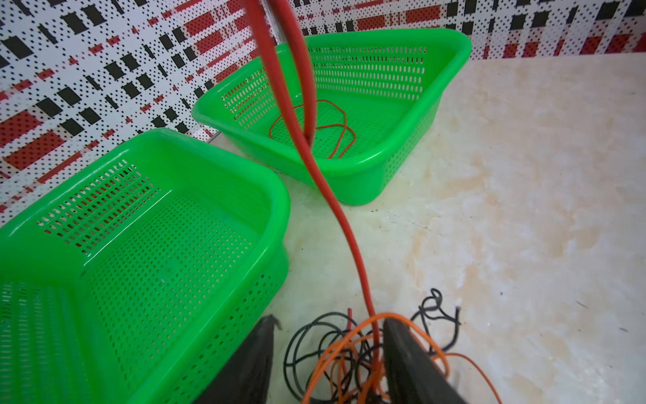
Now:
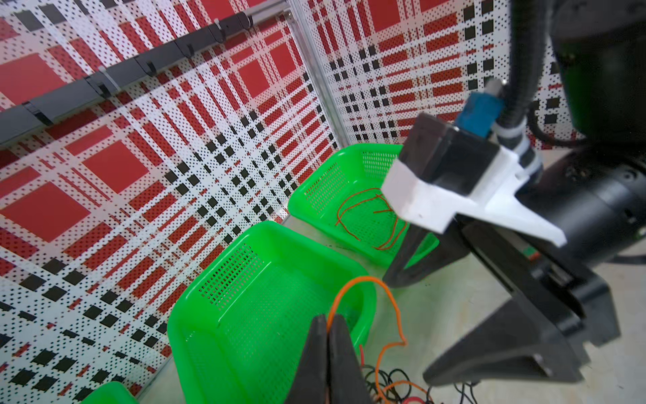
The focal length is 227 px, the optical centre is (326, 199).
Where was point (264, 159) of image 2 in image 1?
[167, 47]
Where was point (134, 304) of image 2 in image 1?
out of view
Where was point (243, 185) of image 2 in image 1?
[130, 81]
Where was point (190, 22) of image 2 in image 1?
out of view
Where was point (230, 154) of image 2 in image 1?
[97, 20]
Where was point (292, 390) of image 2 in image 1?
on the gripper
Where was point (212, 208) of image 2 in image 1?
[70, 106]
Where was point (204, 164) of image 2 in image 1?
[38, 23]
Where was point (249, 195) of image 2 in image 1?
[143, 100]
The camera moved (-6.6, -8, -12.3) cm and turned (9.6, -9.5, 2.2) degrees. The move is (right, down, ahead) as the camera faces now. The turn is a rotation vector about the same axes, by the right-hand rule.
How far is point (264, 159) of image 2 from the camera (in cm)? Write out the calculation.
Match in image 1: (167, 47)
Lens distortion: small, but non-square pixels can throw off triangulation
Depth by eye ≈ 67.0 cm
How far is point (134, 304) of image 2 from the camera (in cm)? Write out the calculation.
Match in image 1: out of view, so can't triangulate
Depth by eye ≈ 48.3 cm
